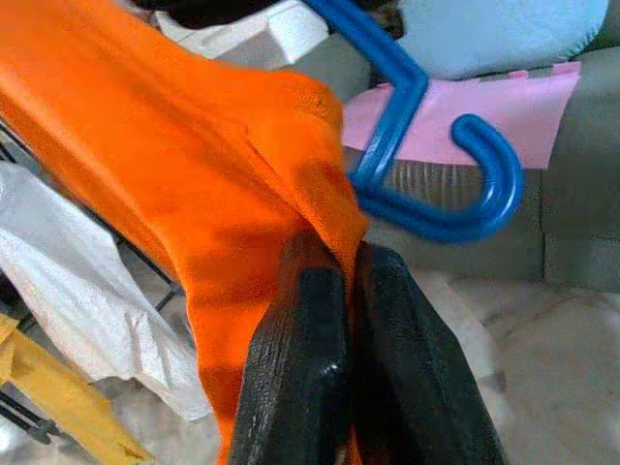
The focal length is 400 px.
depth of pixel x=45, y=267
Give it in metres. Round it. 0.73 m
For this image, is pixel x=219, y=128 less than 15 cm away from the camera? yep
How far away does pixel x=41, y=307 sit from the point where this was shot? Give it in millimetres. 736 mm
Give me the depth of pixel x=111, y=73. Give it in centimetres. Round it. 12 cm
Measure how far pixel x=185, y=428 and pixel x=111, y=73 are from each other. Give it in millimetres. 1087 mm
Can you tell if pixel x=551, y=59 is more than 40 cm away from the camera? yep
